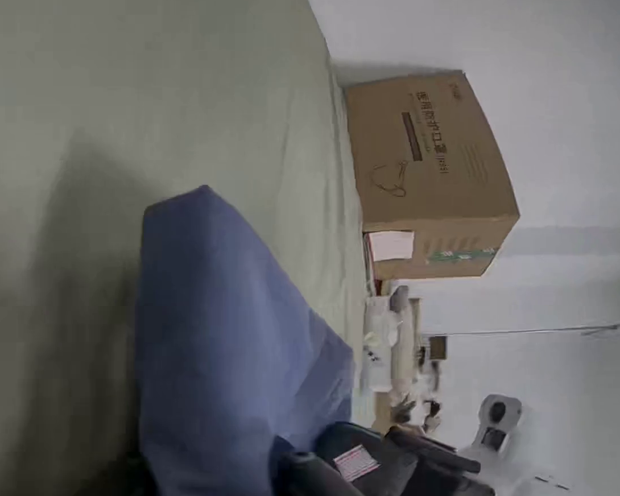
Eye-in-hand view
Please tell me the depth of pixel (399,358) as seen from the camera. I need it in mm.
Roughly 1322 mm
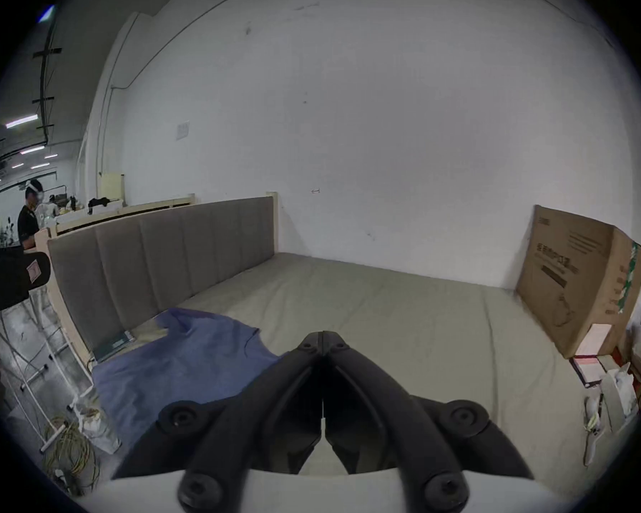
Please tell me the depth of pixel (206,308) as seen from the camera. I need it in mm.
Roughly 650 mm
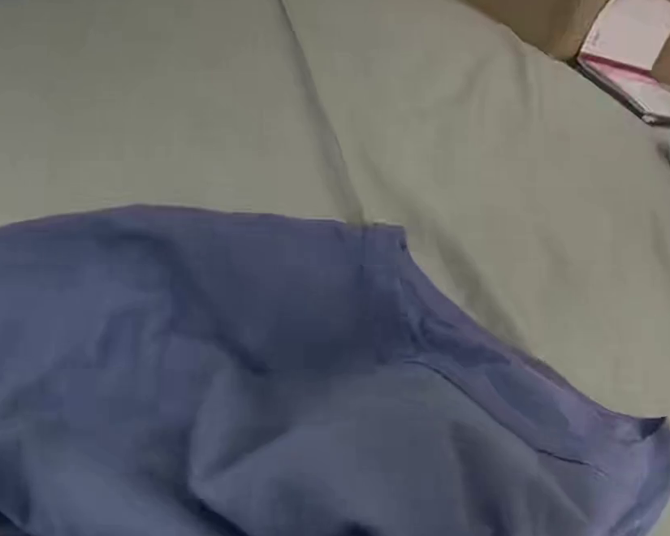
Please tell me the depth of pixel (579,123) as seen from the camera. I need it in mm.
Roughly 453 mm
